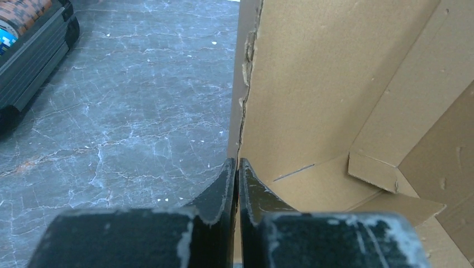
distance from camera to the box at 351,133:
27.0 centimetres.
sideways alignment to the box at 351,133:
12.6 centimetres to the right.
